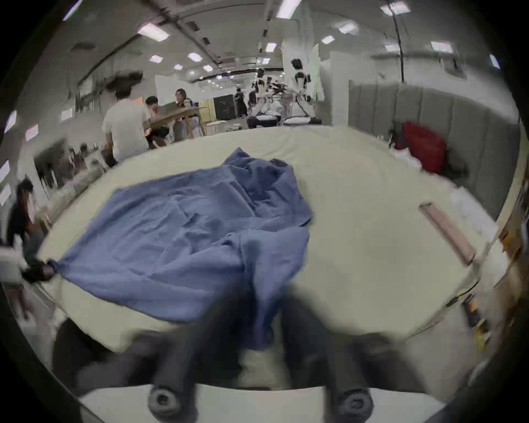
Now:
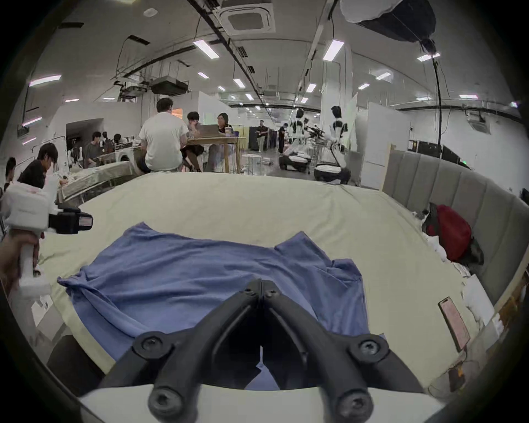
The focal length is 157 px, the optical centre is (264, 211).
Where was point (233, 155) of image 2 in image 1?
[198, 128]
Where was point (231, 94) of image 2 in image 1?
[189, 71]
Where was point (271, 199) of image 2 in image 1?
[224, 145]
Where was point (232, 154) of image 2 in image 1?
[197, 127]
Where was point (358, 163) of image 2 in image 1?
[328, 111]
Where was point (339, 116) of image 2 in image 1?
[300, 67]
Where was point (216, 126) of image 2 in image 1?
[175, 103]
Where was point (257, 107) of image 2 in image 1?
[218, 77]
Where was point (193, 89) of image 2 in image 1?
[148, 76]
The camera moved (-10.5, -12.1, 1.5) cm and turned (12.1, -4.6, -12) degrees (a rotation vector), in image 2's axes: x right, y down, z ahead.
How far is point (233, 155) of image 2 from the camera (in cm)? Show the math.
In image 1: (198, 128)
Lens distortion: too large to triangulate
Estimated depth ≈ 263.1 cm
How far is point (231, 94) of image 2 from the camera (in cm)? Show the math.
In image 1: (189, 71)
Lens distortion: too large to triangulate
Estimated depth ≈ 658.8 cm
